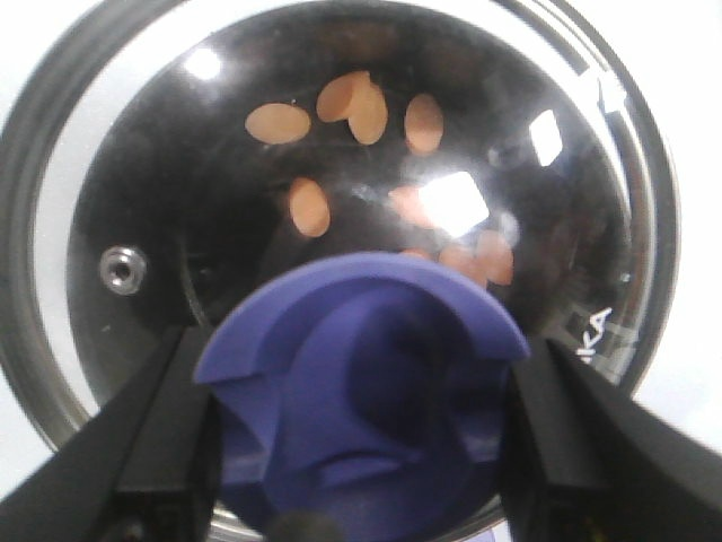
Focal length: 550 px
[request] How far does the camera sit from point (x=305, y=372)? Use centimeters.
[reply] 10.0
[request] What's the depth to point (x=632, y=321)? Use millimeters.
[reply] 233
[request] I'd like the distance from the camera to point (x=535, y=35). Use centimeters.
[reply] 22.9
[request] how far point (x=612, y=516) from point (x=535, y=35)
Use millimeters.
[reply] 199
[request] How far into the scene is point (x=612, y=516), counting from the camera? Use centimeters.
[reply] 7.8
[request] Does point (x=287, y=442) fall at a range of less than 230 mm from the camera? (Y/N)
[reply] Y
